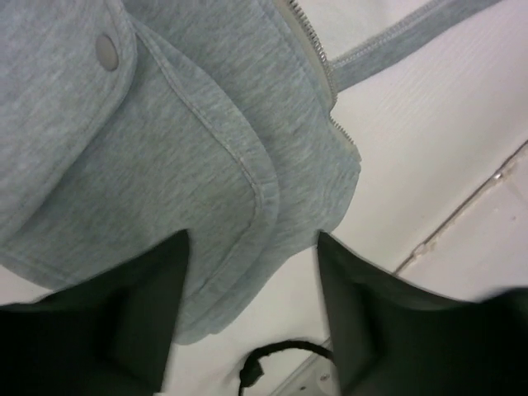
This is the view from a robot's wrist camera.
In real life, the round snap at pixel (106, 51) is about 0.017 m long.
